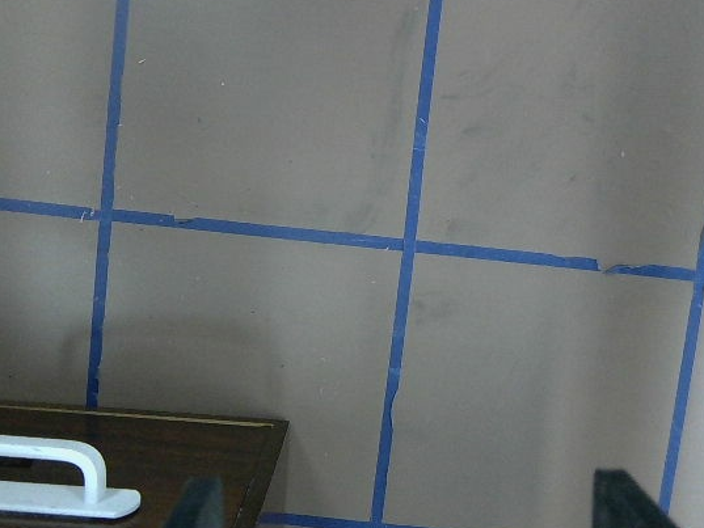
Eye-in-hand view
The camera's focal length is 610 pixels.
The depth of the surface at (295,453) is 50 cm.
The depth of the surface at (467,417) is 50 cm.
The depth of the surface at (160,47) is 48 cm.
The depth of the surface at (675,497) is 50 cm.
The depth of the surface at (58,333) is 50 cm.
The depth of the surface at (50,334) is 50 cm.
